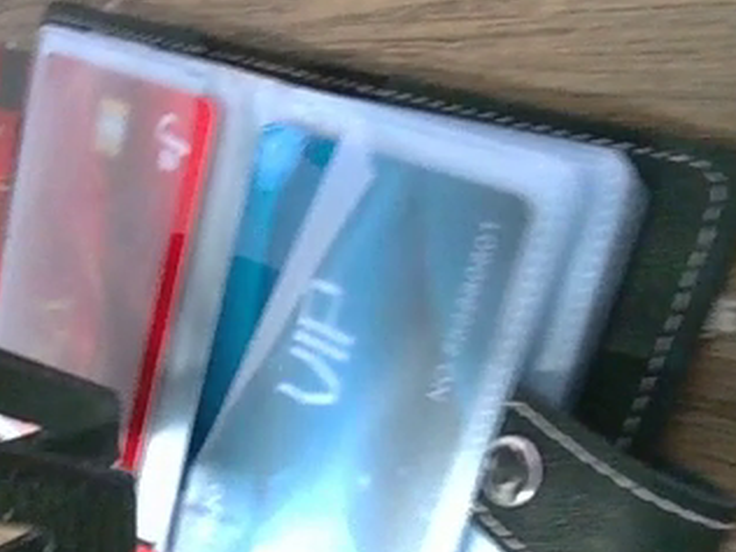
The photo places the spot at pixel 112,310 at a depth of 18.0 cm.
The spot at pixel 422,485 appears at a camera distance of 13.5 cm.
Seen from the camera, the spot at pixel 343,341 lies at a depth of 14.4 cm.
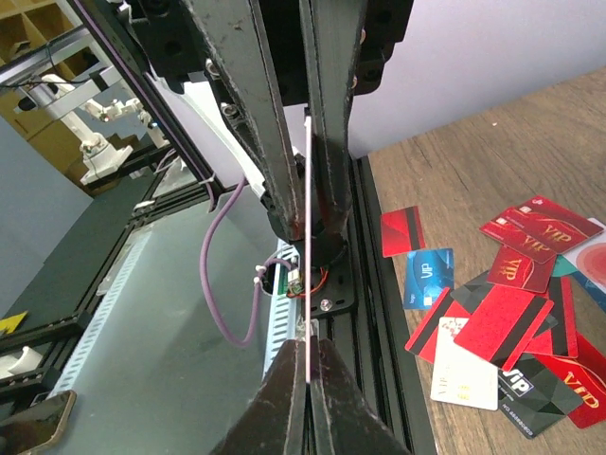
The photo places the spot at pixel 485,329 at a depth of 35.0 cm.
The spot at pixel 73,288 appears at a camera distance of 78.5 cm.
Seen from the camera, the spot at pixel 322,161 lies at a depth of 10.4 cm.
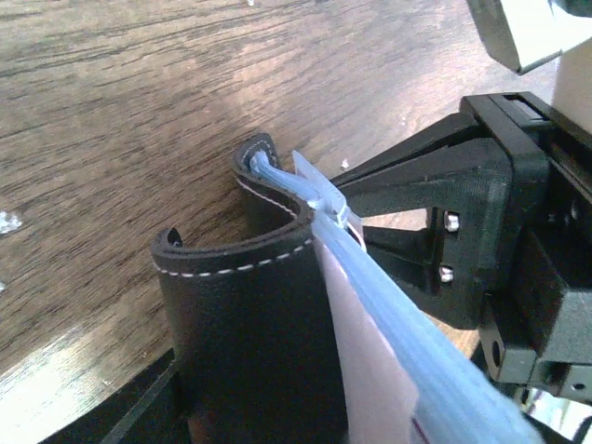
The photo places the spot at pixel 230,28 at a depth of 13.8 cm.
The spot at pixel 174,187 appears at a camera distance of 12.6 cm.
Seen from the camera, the spot at pixel 66,308 lies at a depth of 10.6 cm.
